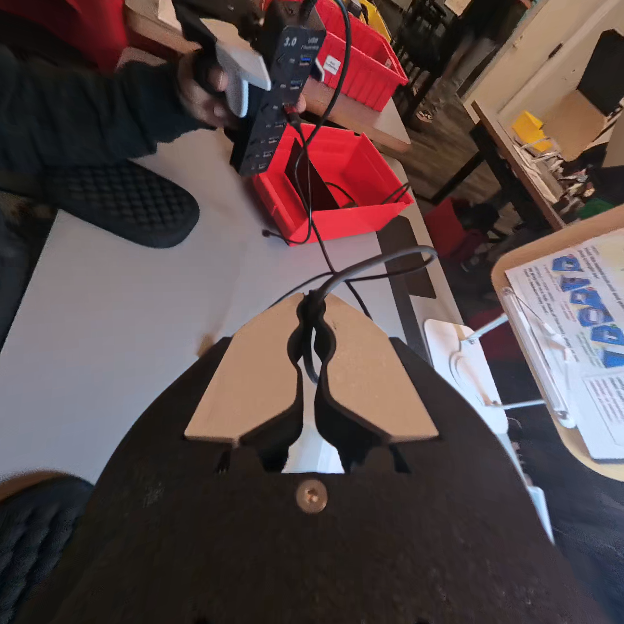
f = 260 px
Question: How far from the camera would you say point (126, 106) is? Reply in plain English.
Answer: It's roughly 12.5 in from the lens.

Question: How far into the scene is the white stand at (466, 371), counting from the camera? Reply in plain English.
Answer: About 21.0 in from the camera.

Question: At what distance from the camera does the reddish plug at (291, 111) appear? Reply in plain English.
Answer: About 10.3 in.

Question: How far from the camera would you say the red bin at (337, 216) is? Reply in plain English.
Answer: The red bin at (337, 216) sits about 18.0 in away.

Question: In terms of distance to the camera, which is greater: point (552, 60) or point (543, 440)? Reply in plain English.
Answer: Point (552, 60) is the farther one.

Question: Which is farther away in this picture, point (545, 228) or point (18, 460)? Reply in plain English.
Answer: Point (545, 228) lies farther out.

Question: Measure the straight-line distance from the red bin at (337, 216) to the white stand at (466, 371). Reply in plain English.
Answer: Estimated: 15.8 in.

